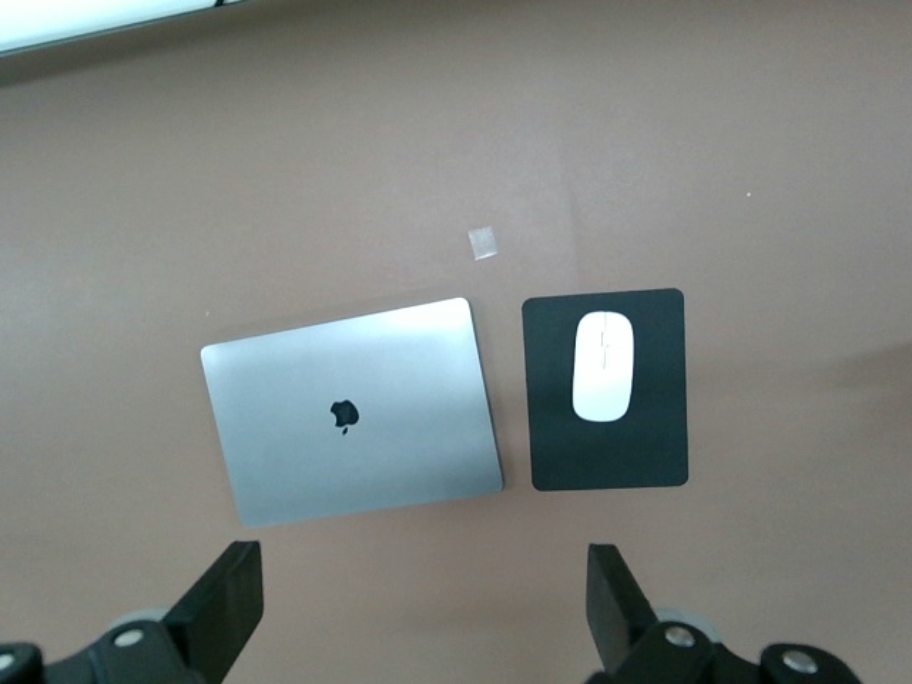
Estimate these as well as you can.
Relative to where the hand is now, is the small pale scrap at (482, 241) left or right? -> Easy: right.
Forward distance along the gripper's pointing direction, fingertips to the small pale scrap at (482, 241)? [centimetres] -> Still 42.0 cm.
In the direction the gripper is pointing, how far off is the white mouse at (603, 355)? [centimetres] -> Around 40.8 cm forward.
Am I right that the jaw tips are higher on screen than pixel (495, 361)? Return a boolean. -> False.
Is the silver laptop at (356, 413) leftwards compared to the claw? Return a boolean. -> True
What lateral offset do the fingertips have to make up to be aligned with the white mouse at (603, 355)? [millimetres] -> Around 157 mm to the right.
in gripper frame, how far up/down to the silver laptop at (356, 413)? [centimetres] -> It's 4.5 cm down in the gripper's frame.
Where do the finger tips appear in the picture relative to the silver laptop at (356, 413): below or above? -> In the picture, the finger tips are below the silver laptop at (356, 413).
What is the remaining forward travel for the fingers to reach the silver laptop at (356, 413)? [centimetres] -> The silver laptop at (356, 413) is 42.4 cm ahead.
